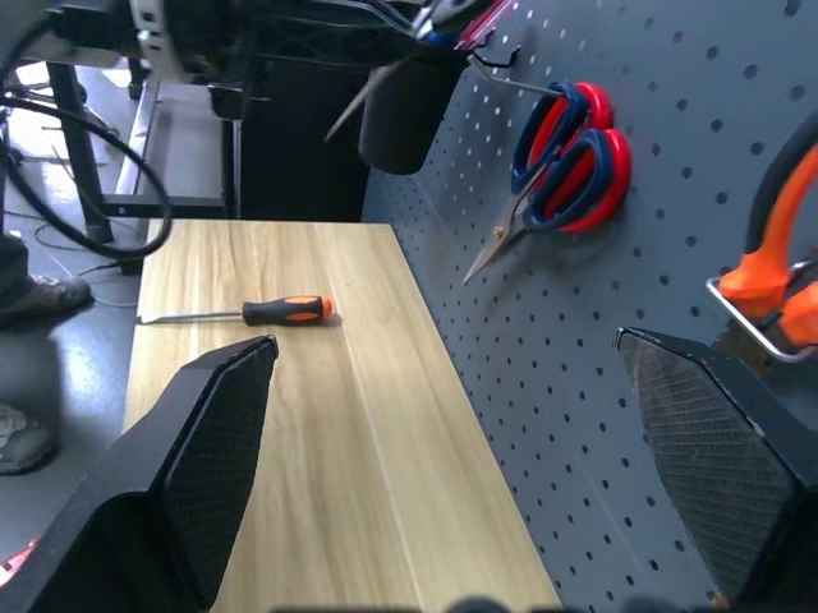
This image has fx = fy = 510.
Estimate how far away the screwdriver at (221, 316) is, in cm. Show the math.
Actual span ≈ 17.8 cm
Endpoints: (137, 323), (333, 307)
Apparent span = sqrt((333 - 137)^2 + (323 - 307)^2) = 197 px
Distance from the camera = focal length * actual span / apparent span = 510 * 17.8 / 197 = 46.1 cm
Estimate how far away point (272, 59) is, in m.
0.224
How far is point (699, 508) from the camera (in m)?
0.078
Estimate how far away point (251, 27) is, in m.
0.211
